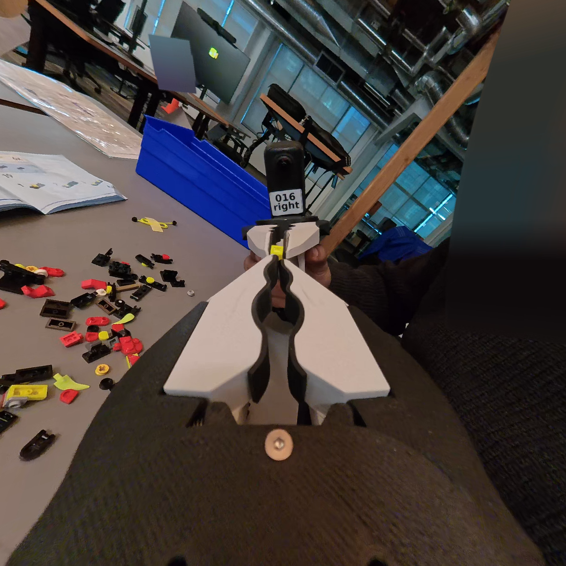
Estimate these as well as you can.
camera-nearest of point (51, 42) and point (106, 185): Point (106, 185).
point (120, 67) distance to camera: 1.9 metres.
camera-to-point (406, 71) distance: 3.4 metres.
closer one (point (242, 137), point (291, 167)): Point (291, 167).
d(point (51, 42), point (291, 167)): 2.7 metres.
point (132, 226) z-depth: 0.3 metres.
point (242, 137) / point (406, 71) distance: 2.8 metres.
